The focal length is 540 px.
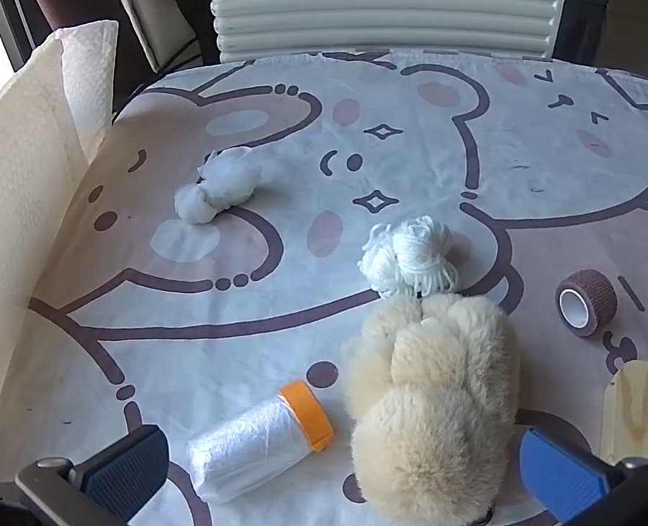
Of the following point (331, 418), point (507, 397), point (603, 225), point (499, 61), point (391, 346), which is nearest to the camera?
point (507, 397)

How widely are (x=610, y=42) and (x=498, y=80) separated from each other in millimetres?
708

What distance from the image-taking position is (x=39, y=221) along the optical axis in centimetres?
44.5

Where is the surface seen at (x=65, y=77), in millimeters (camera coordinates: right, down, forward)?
(-263, -194, 479)

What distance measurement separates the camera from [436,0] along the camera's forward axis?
1.846ft

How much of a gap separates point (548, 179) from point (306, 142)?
0.768 ft

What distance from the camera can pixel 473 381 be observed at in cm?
26.8

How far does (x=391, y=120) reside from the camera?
53.1cm

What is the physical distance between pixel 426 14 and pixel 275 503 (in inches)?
21.33

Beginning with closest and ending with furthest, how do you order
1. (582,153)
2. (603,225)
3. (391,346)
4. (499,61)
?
(391,346)
(603,225)
(582,153)
(499,61)

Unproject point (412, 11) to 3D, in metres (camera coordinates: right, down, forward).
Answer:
(0.101, -0.297, 0.576)

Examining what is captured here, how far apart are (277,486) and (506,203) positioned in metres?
0.301

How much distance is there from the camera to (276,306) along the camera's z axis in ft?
1.294

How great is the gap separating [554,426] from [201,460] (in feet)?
0.734

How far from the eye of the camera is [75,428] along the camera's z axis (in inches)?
13.57

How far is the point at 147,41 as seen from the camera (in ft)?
1.966

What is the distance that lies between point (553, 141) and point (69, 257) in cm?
48.3

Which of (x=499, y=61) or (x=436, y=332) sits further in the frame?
(x=499, y=61)

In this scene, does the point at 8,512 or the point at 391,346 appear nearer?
the point at 8,512

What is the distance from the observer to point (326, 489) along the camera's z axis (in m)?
0.304

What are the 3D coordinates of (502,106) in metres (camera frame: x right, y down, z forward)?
(0.191, -0.173, 0.542)

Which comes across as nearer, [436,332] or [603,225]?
[436,332]

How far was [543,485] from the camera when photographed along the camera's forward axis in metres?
0.116
